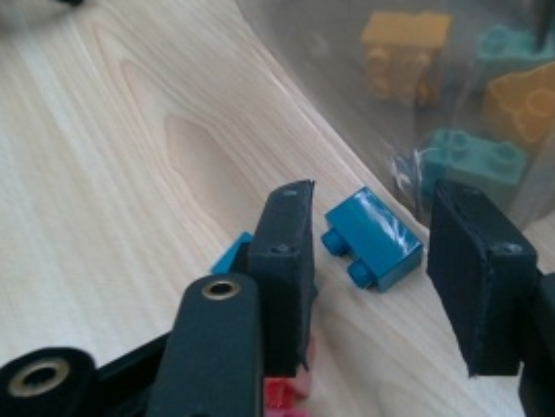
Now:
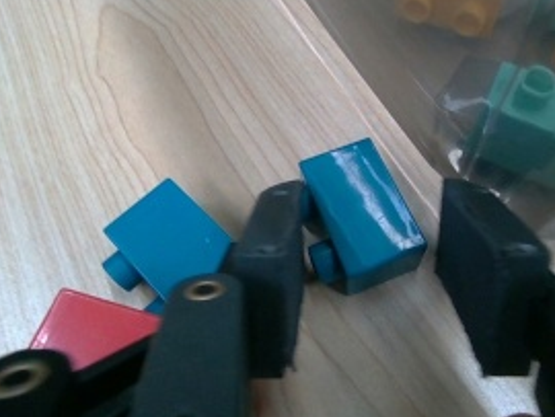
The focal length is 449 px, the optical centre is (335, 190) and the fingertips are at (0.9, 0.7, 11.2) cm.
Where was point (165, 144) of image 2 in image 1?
[229, 210]
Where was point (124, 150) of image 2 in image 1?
[201, 218]
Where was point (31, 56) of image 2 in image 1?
[123, 160]
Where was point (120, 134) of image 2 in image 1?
[196, 207]
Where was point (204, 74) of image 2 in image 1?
[246, 155]
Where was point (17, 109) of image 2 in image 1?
[122, 200]
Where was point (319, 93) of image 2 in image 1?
[330, 157]
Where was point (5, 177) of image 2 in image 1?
[125, 248]
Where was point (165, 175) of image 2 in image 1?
[235, 231]
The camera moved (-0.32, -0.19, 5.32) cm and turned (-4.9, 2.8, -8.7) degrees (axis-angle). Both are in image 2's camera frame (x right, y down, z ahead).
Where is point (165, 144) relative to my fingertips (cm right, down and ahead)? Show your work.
Same point in image 1: (229, 210)
Lens distortion: small
Corrected for the turn = (229, 210) rotated by (4.9, -2.8, 8.7) degrees = (207, 154)
Shift in x = 207 - 165 = 42 px
Pixels from centre = 207 - 335 = -128 px
Depth = (focal length · move right - pixels from centre · move ahead) / shift = (449 · (-0.32) - (-128) · 5.32) / 42 = (-143.68 - (-680.96)) / 42 = 537.28 / 42 = 12.8 cm
Right of the camera = (x - centre x) · depth / focal length = (165 - 335) · 12.8 / 449 = -4.8 cm
Down from the camera = (y - centre y) · depth / focal length = (144 - 190) · 12.8 / 449 = -1.3 cm
From the fingertips = (right, down, depth) - fingertips = (-4.8, -1.3, 12.8) - (0.9, 0.7, 11.2) = (-5.7, -2.0, 1.6) cm
Between the fingers? no
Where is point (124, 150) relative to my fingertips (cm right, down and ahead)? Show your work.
Same point in image 1: (201, 218)
Lens distortion: small
Corrected for the turn = (201, 218) rotated by (4.9, -2.8, 8.7) degrees = (177, 157)
Shift in x = 177 - 124 = 53 px
Pixels from centre = 177 - 335 = -158 px
Depth = (focal length · move right - pixels from centre · move ahead) / shift = (449 · (-0.32) - (-158) · 5.32) / 53 = (-143.68 - (-840.56)) / 53 = 696.88 / 53 = 13.1 cm
Right of the camera = (x - centre x) · depth / focal length = (124 - 335) · 13.1 / 449 = -6.2 cm
Down from the camera = (y - centre y) · depth / focal length = (150 - 190) · 13.1 / 449 = -1.2 cm
From the fingertips = (right, down, depth) - fingertips = (-6.2, -1.2, 13.1) - (0.9, 0.7, 11.2) = (-7.1, -1.9, 1.9) cm
Between the fingers? no
